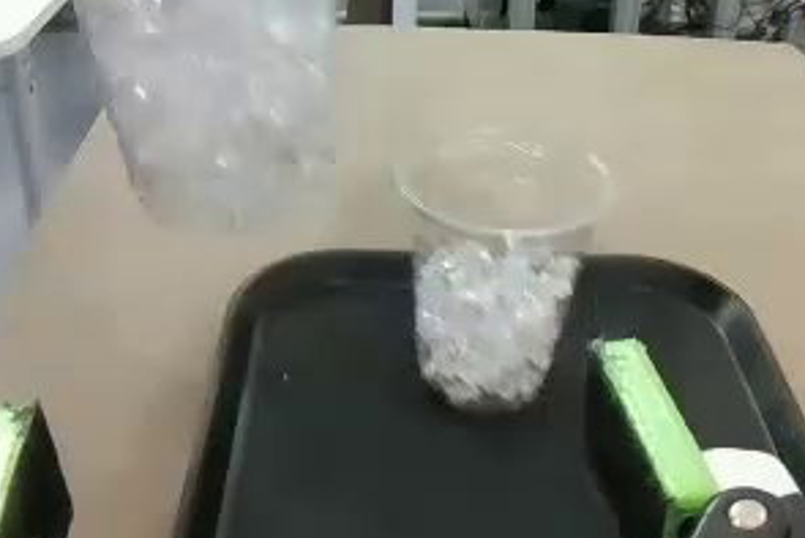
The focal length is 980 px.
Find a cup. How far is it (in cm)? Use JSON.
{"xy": [514, 252], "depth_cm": 37.2}
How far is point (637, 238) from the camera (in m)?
0.562
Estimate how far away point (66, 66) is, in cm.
299.8
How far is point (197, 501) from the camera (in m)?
0.361
